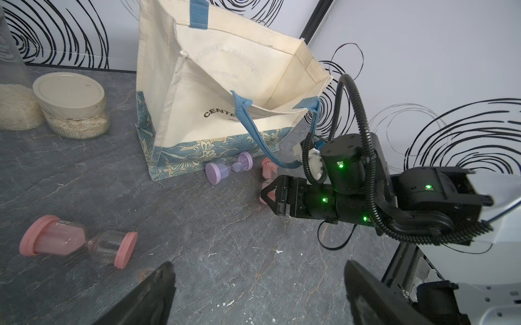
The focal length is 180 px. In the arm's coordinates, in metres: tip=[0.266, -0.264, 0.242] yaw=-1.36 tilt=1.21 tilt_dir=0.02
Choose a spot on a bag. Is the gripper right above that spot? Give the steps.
Bag: at (214, 84)
Going straight down, the gripper lands at: (183, 304)
Error right in the image ≈ -0.045 m (as if seen from straight overhead; perspective puts the point's pixel right of the landing spot)
Error up in the image ≈ 0.201 m
Image right, in the arm's axes = (cos(yaw), sin(yaw)) = (cos(-1.36), sin(-1.36)) = (0.209, -0.978)
Image up, in the arm's axes = (-sin(yaw), cos(yaw)) = (0.978, 0.209)
Move = error right · image right + error up · image up = -0.045 · (0.209, -0.978) + 0.201 · (0.978, 0.209) = (0.187, 0.086) m
Target = tip + move = (0.266, -0.264) + (0.187, 0.086) = (0.453, -0.178) m
Distance to move = √(0.187² + 0.086²) = 0.206 m
Lined up (within 0.02 m)? 0.206 ≥ 0.02, so no
